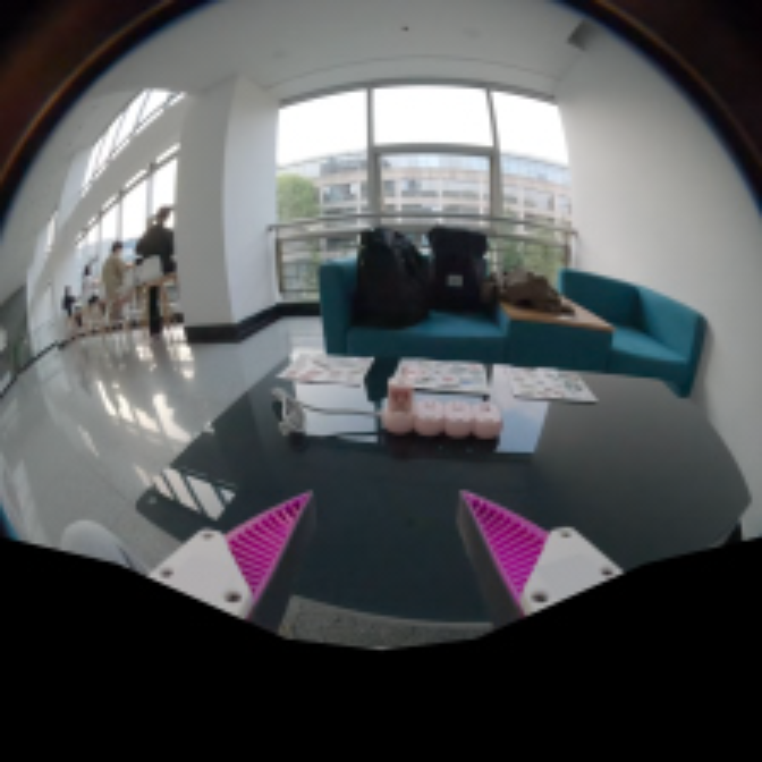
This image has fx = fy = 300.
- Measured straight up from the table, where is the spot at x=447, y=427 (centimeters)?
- 1.8 centimeters
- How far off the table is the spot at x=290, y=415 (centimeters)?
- 2.2 centimeters
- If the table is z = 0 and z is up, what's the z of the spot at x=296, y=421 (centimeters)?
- 1.8 centimeters
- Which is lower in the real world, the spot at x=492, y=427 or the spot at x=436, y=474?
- The spot at x=436, y=474
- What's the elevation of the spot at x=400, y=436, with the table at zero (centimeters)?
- 0.0 centimeters
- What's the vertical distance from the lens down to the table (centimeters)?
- 29.6 centimeters
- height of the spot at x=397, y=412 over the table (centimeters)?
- 3.4 centimeters
